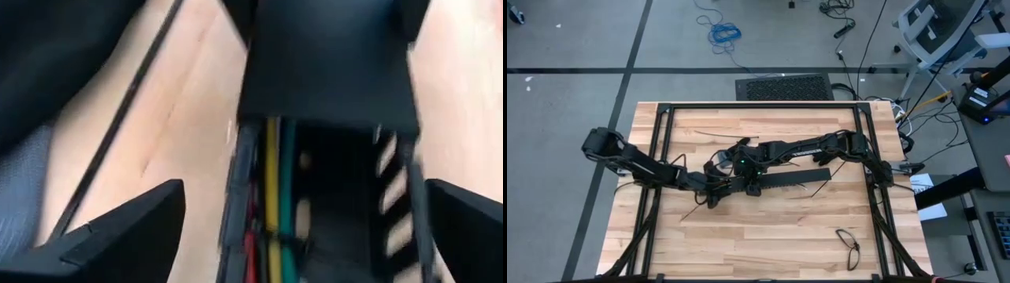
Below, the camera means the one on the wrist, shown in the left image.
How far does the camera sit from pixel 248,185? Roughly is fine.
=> ~9 centimetres
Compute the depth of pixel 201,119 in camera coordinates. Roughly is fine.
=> ~15 centimetres
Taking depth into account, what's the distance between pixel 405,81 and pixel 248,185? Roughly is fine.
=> ~6 centimetres
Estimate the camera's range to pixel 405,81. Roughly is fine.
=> ~10 centimetres
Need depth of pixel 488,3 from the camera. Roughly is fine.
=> ~19 centimetres
